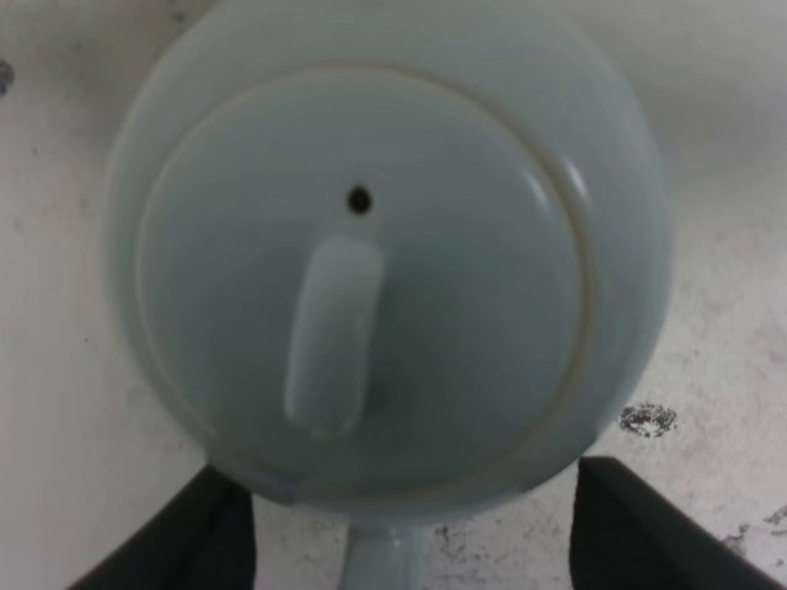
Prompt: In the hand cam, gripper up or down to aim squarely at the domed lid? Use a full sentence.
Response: To point straight at the domed lid, the robot's hand shifts in its camera picture up.

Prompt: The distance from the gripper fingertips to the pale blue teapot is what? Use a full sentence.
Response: The pale blue teapot sits 4.9 cm from the gripper's fingertips.

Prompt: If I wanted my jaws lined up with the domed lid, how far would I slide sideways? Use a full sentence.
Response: Laterally, the domed lid lies away from the gripper tips by 0.1 cm to the right.

